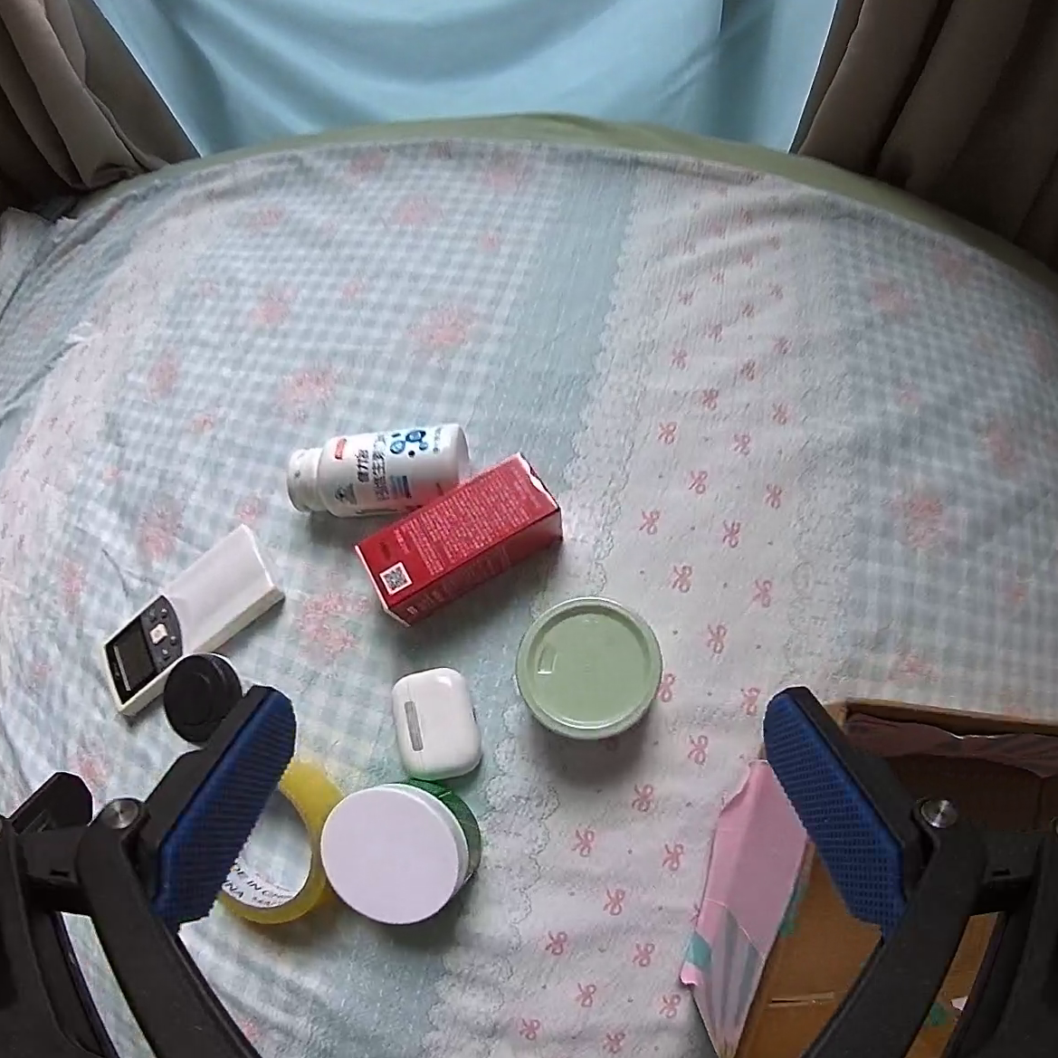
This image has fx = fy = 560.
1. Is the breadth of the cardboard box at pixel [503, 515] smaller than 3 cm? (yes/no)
no
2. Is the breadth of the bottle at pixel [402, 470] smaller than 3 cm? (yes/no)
no
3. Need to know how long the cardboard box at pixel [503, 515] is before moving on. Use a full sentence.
Lengthwise, the cardboard box at pixel [503, 515] comes in at around 10 cm.
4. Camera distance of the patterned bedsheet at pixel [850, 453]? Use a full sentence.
The range from the camera to the patterned bedsheet at pixel [850, 453] is 32 cm.
